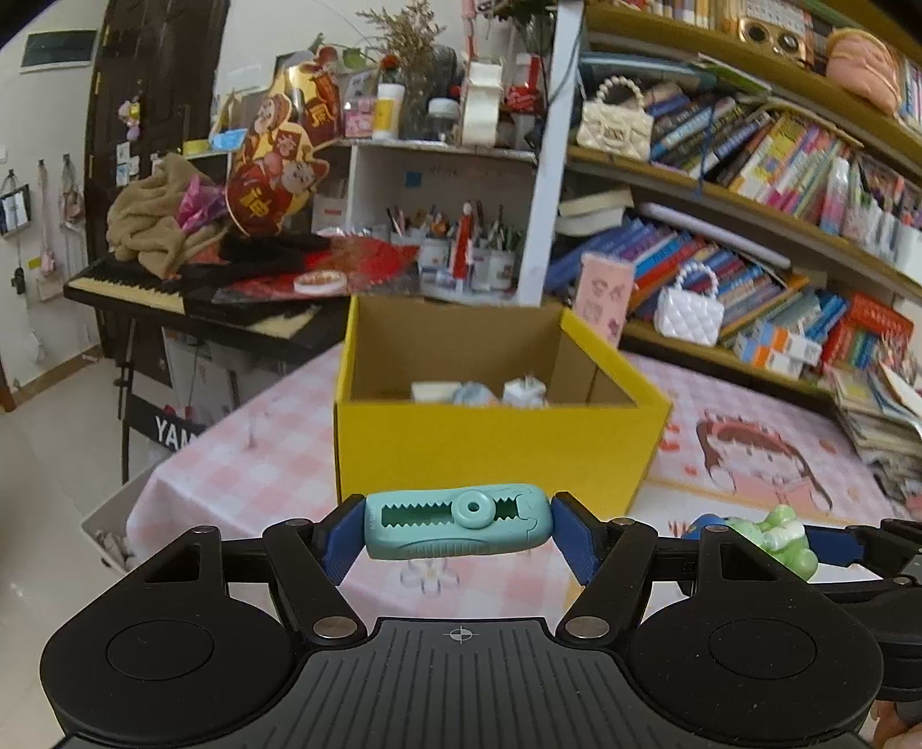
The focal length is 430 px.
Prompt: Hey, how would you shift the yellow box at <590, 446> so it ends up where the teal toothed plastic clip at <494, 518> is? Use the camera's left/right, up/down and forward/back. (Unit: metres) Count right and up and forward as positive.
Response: -0.079, -0.003, -0.162

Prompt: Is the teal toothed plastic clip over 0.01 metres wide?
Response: yep

